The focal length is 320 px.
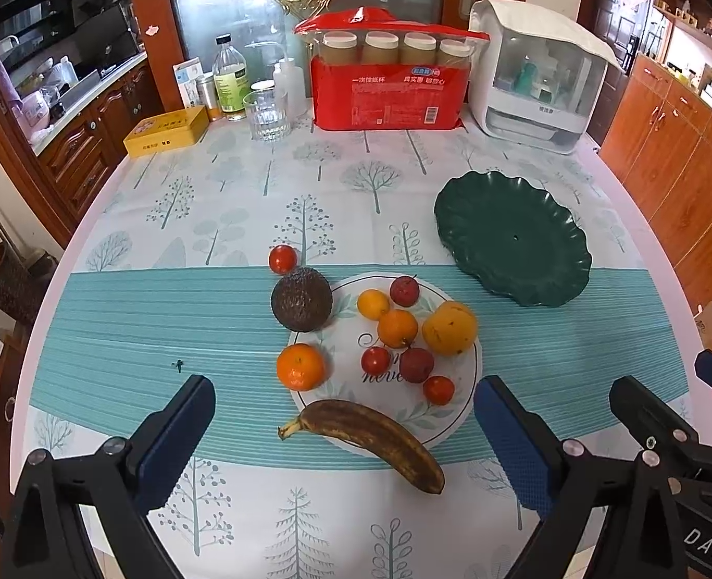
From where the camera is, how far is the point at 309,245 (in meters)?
0.401

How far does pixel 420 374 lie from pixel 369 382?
52 mm

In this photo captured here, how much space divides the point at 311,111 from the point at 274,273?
1.415 feet

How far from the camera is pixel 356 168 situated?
49.1cm

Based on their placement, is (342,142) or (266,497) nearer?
(266,497)

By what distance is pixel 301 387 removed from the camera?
28.1cm

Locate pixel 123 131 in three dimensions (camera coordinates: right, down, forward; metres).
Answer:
(-1.295, -0.895, 1.287)

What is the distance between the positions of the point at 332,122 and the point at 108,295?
1.565 ft

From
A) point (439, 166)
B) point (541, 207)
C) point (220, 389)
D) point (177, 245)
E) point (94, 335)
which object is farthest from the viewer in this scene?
point (439, 166)

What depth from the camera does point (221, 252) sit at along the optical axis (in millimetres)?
394

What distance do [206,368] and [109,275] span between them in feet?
0.784

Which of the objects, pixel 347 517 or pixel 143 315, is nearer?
pixel 347 517

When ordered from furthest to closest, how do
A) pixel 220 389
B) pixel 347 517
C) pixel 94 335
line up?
pixel 94 335 > pixel 220 389 > pixel 347 517

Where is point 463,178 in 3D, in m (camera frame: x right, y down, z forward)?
(0.164, -0.167, 0.446)

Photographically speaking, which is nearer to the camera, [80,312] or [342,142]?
[80,312]

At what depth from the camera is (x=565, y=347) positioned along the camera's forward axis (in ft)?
1.072

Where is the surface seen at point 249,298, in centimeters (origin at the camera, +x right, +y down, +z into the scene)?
(-12.3, 1.1, 35.7)

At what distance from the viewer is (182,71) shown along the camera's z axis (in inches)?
20.79

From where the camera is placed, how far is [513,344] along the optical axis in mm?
331

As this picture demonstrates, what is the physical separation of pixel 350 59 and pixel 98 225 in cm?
52.3

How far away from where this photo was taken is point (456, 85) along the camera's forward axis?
47.6 cm

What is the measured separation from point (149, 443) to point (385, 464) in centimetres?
24.6

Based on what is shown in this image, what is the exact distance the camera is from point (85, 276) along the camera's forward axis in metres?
0.370
